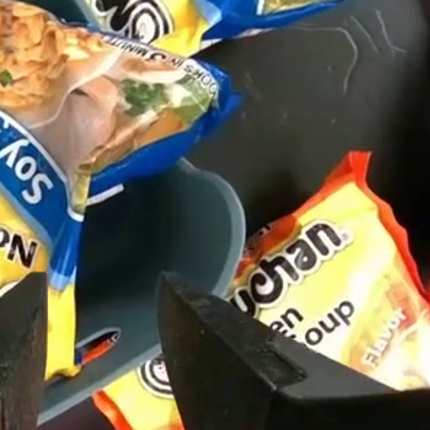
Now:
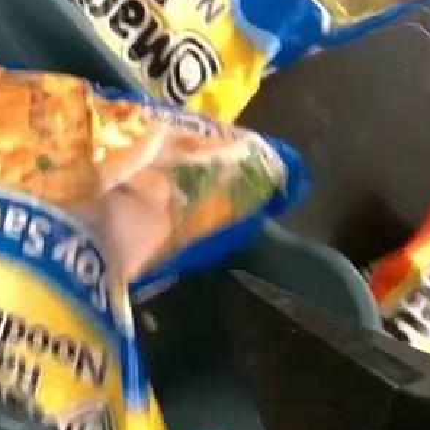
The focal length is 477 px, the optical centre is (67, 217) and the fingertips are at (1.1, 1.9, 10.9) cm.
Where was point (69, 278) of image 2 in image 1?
[9, 175]
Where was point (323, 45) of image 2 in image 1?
[258, 27]
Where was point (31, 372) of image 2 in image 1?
out of view
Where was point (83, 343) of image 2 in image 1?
[16, 232]
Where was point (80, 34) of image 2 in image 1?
out of view
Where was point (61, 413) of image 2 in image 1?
out of view
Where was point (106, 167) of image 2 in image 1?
[58, 80]
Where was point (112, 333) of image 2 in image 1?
[41, 223]
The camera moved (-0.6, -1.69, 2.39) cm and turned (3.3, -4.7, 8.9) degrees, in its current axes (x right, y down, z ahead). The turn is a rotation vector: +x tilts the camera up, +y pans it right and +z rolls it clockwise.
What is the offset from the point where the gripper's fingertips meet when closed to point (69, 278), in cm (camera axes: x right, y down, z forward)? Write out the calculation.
In image 1: (9, 175)
Lens distortion: small
With the camera's turn undone = (9, 175) rotated by (-3.3, 4.7, -8.9) degrees = (45, 209)
Disparity in y = 209 − 278 = -69 px
Pixels from centre = 209 − 217 = -8 px
Depth = (focal length × move down − pixels from centre × move ahead) ÷ disparity = (477 × (-1.69) − (-8) × 2.39) ÷ (-69) = (-806.13 − (-19.12)) ÷ (-69) = -787.01 ÷ (-69) = 11.4 cm
Right of the camera = (x − centre x) × depth ÷ focal length = (69 − 67) × 11.4 ÷ 477 = 0.0 cm
Down from the camera = (y − centre y) × depth ÷ focal length = (278 − 217) × 11.4 ÷ 477 = 1.5 cm
From the fingertips = (right, down, depth) − fingertips = (0.0, 1.5, 11.4) − (1.1, 1.9, 10.9) = (-1.1, -0.4, 0.5) cm
Would closing now pinch that exact spot? maybe
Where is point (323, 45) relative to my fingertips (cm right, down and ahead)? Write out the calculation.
In image 1: (258, 27)
Lens distortion: small
With the camera's turn undone = (258, 27) rotated by (-3.3, 4.7, -8.9) degrees = (269, 22)
Disparity in x = 269 − 323 = -54 px
Pixels from centre = 269 − 67 = 202 px
Depth = (focal length × move right − pixels from centre × move ahead) ÷ disparity = (477 × (-0.6) − 202 × 2.39) ÷ (-54) = (-286.2 − 482.78) ÷ (-54) = -768.98 ÷ (-54) = 14.2 cm
Right of the camera = (x − centre x) × depth ÷ focal length = (323 − 67) × 14.2 ÷ 477 = 7.6 cm
Down from the camera = (y − centre y) × depth ÷ focal length = (45 − 217) × 14.2 ÷ 477 = -5.1 cm
From the fingertips = (right, down, depth) − fingertips = (7.6, -5.1, 14.2) − (1.1, 1.9, 10.9) = (6.5, -7.0, 3.3) cm
Would closing now pinch that exact spot? no
